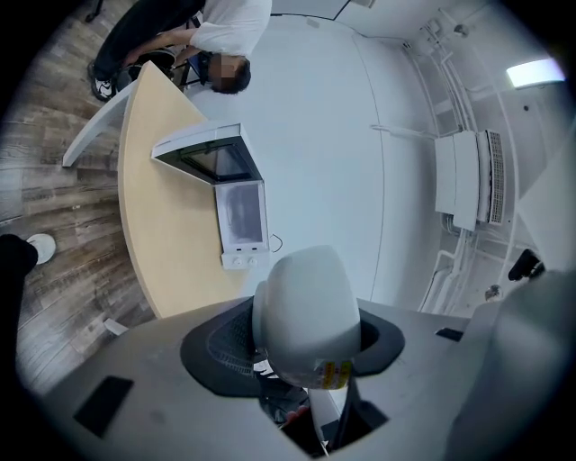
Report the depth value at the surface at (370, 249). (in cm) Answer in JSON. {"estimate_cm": 129.7}
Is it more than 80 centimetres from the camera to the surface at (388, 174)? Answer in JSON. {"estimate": true}
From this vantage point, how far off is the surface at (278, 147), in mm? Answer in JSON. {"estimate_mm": 1001}
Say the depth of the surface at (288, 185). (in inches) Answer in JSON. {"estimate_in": 42.7}
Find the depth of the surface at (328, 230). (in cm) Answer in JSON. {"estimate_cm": 120.6}
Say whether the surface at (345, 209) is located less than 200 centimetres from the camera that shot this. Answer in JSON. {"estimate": true}
